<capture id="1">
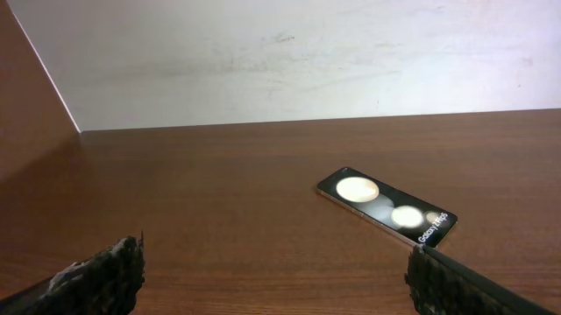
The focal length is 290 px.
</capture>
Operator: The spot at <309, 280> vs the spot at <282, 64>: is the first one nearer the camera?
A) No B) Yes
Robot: B
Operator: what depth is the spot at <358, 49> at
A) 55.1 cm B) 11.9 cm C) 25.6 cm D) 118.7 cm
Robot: A
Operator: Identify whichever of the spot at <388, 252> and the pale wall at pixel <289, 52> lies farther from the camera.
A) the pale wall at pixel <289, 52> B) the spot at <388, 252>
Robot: A
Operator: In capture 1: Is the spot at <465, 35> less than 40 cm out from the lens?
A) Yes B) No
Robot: B
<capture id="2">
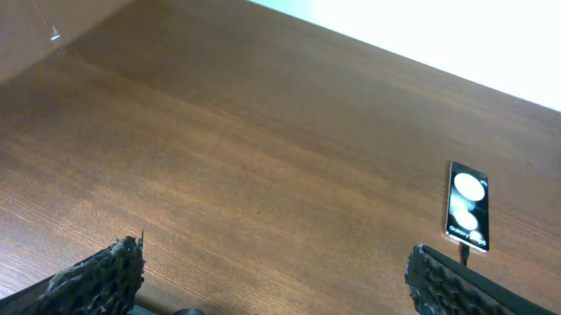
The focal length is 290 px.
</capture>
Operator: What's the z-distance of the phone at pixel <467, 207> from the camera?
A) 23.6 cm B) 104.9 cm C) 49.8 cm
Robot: C
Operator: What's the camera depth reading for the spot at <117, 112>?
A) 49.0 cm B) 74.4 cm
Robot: A
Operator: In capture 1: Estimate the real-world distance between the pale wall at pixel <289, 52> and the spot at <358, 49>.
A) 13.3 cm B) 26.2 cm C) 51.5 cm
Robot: A
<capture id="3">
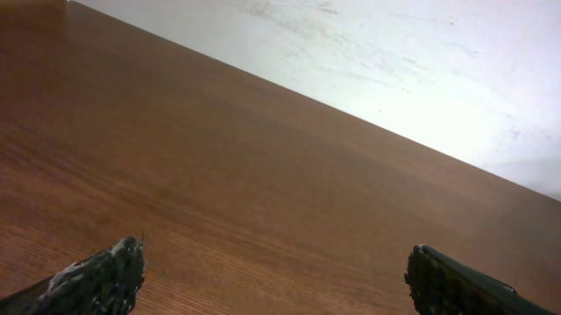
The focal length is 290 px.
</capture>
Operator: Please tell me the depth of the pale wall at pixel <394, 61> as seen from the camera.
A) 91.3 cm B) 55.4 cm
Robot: B
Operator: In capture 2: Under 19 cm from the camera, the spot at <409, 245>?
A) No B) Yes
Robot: A
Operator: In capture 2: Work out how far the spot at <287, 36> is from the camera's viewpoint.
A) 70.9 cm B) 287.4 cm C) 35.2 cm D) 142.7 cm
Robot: A
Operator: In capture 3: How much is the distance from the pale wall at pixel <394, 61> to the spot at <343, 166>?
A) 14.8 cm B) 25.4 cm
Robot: B
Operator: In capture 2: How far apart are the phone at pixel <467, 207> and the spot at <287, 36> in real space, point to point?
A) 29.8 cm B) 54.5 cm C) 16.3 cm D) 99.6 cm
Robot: B
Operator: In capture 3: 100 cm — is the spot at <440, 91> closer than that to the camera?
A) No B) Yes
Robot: B
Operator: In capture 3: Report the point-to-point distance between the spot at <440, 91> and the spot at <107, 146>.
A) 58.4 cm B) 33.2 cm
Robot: A
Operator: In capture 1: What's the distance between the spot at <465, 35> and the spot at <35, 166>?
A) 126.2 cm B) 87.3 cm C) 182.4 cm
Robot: B
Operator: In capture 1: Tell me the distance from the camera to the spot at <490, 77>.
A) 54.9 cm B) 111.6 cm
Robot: A
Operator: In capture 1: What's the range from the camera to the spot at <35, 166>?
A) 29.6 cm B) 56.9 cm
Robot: B
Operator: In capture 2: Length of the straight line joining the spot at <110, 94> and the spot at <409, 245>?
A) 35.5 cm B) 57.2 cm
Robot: B
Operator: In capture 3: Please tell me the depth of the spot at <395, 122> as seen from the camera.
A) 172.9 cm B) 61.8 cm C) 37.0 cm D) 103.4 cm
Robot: B
